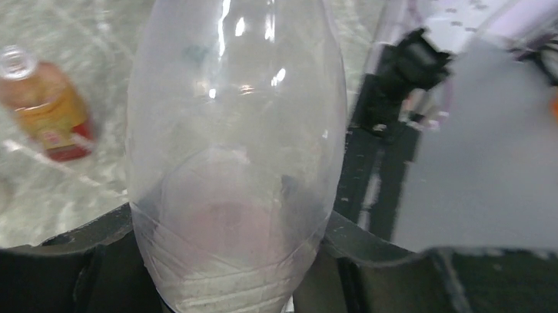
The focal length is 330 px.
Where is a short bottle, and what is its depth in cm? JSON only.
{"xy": [36, 91], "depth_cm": 32.6}
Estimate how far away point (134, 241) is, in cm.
8.4
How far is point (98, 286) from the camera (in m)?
0.06
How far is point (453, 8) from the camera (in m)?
0.43
